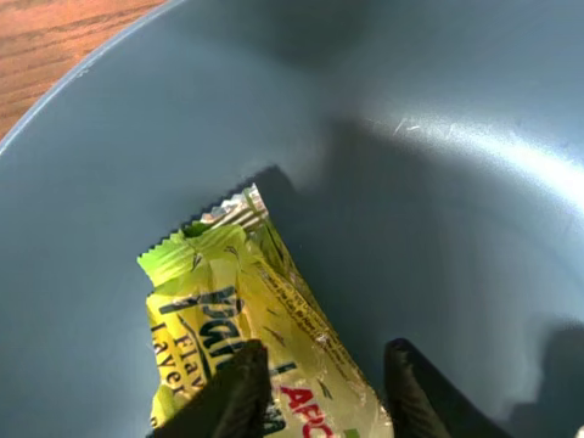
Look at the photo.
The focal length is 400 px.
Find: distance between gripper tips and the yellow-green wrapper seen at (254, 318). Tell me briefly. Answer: Estimated at 19 millimeters.
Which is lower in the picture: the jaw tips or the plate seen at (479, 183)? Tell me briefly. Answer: In the picture, the jaw tips appear lower than the plate seen at (479, 183).
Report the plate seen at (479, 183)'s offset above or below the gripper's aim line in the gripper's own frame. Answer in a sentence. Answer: Move 35 millimeters up.
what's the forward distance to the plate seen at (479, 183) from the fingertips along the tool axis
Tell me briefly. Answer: 27 millimeters or so.
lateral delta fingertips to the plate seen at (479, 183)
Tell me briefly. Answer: Roughly 42 millimeters to the right.
